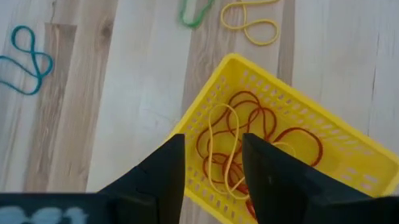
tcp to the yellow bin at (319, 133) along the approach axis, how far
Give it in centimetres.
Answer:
11 cm in the pointing direction.
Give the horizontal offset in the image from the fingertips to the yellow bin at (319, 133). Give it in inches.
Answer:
Just about 4 in right.
